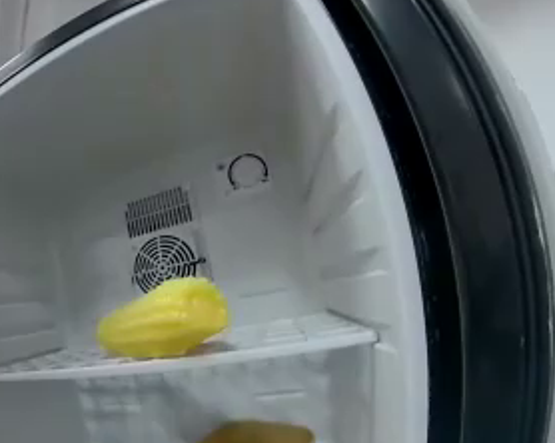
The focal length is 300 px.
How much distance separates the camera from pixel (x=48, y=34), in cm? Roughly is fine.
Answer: It's roughly 19 centimetres from the lens.
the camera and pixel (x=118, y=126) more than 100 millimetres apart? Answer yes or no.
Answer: yes
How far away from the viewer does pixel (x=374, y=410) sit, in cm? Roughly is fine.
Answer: Around 19 centimetres.
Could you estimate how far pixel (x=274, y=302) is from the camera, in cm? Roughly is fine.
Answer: Around 36 centimetres.
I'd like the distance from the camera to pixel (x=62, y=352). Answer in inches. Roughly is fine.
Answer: Somewhere near 12 inches.
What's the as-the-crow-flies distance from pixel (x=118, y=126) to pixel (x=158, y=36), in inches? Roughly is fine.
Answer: Close to 5 inches.
